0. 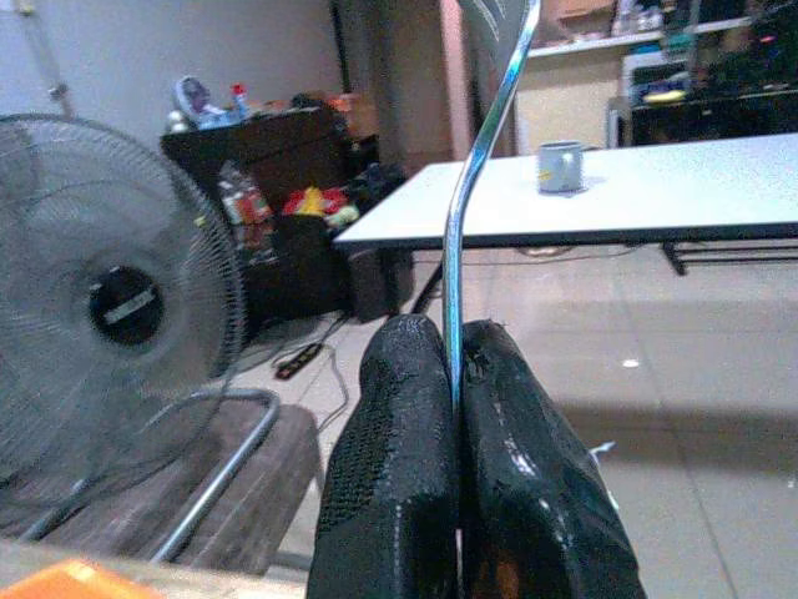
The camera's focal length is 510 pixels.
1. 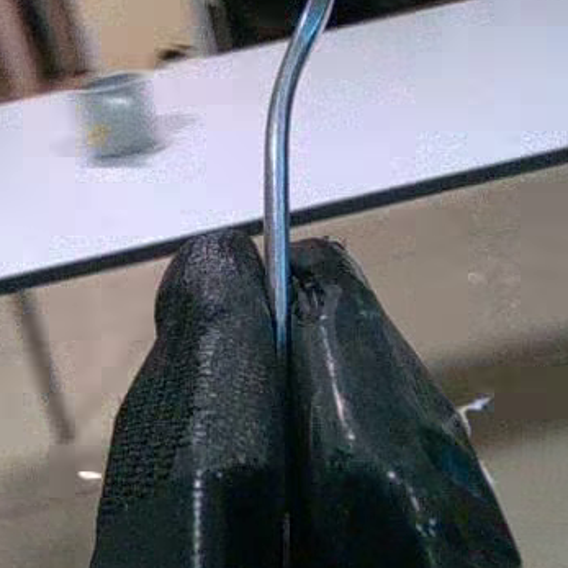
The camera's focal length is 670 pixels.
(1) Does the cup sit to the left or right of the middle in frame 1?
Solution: left
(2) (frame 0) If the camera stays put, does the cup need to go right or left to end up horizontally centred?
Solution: left
